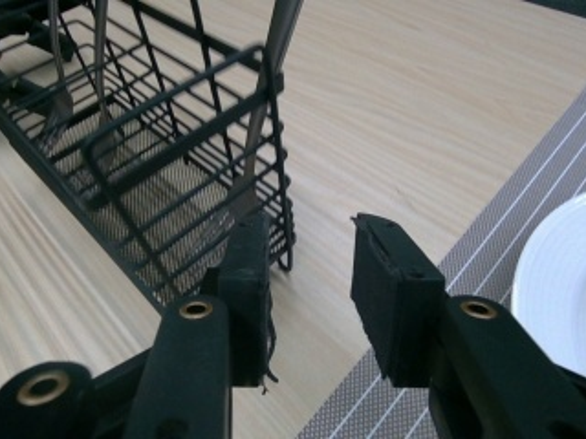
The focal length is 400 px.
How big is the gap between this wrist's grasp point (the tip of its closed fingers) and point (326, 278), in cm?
12.8

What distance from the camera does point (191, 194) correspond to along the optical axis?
14.4 cm

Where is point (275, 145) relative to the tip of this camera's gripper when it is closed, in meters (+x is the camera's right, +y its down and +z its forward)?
(-0.011, -0.036, 0.045)

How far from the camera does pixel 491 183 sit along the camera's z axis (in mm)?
276

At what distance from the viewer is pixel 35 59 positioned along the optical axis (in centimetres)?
39.8

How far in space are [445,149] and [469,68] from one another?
109 mm

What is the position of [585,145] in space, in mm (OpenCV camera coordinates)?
(210, -53, 292)

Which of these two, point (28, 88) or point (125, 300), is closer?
point (125, 300)

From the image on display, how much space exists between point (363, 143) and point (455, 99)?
93mm

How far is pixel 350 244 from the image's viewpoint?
0.25m

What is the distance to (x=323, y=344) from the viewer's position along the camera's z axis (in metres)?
0.21

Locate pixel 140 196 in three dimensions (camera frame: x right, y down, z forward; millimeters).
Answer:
(-109, -16, 279)

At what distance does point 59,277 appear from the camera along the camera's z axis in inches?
9.61

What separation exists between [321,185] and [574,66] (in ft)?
0.85

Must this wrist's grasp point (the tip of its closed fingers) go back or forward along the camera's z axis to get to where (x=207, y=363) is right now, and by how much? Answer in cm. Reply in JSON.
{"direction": "back", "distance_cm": 5.6}

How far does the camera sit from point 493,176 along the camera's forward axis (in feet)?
0.92

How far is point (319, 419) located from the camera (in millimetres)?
191

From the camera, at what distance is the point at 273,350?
0.21 meters

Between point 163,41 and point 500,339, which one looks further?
point 163,41

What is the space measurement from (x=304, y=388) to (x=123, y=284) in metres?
0.12

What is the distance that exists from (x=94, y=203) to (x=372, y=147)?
0.23m

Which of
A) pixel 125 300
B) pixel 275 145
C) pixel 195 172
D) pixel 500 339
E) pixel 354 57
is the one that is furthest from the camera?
pixel 354 57

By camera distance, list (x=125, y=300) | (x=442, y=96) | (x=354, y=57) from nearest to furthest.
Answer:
1. (x=125, y=300)
2. (x=442, y=96)
3. (x=354, y=57)

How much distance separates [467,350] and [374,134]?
0.27 meters

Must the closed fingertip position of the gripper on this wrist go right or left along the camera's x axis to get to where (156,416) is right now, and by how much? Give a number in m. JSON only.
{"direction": "left", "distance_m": 0.021}

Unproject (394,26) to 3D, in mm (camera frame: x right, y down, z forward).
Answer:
(102, -195, 404)

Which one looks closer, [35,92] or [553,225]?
[553,225]
